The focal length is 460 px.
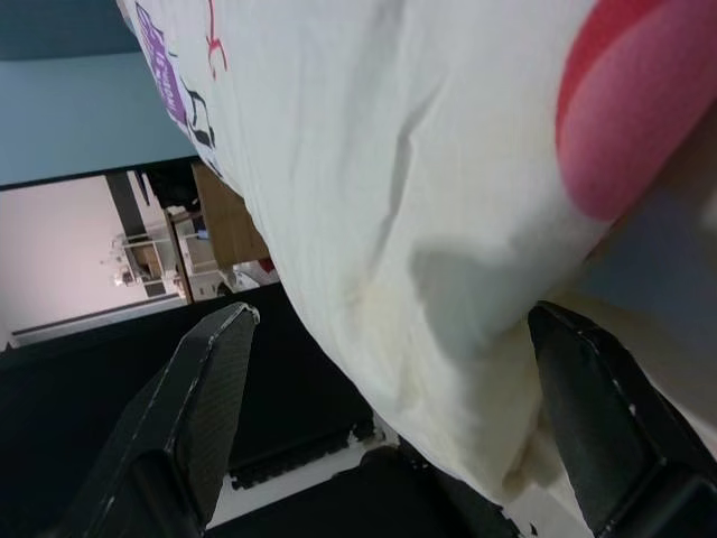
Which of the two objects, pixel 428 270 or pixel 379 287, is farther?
pixel 379 287

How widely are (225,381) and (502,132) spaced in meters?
0.069

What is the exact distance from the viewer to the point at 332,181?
0.467ft

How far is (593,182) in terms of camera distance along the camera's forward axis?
69mm

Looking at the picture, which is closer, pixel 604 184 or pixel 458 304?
pixel 604 184

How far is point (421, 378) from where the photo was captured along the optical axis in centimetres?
12.3

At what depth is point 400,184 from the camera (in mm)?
114

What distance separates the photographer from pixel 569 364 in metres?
0.086

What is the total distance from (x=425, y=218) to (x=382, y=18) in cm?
4.5

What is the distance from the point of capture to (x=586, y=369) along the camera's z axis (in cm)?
8.1

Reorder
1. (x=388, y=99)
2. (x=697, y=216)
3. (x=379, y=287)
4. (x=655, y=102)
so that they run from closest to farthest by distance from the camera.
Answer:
(x=655, y=102) < (x=697, y=216) < (x=388, y=99) < (x=379, y=287)

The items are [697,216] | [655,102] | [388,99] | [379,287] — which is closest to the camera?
[655,102]

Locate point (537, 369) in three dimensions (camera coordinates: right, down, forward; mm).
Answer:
(41, 24, 106)

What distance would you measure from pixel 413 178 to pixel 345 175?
0.032 m

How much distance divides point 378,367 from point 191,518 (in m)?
0.085

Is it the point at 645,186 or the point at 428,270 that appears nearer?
the point at 645,186

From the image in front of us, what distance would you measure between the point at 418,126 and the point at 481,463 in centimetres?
9.1

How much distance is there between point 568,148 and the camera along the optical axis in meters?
0.069

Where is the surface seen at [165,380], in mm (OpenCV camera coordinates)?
(-32, 19, 76)

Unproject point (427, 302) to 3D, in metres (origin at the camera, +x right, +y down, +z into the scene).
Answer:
(0.015, 0.008, 0.108)

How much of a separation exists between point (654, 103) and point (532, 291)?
0.038 m

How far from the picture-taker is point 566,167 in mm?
70

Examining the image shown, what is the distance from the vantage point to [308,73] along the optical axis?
0.446ft
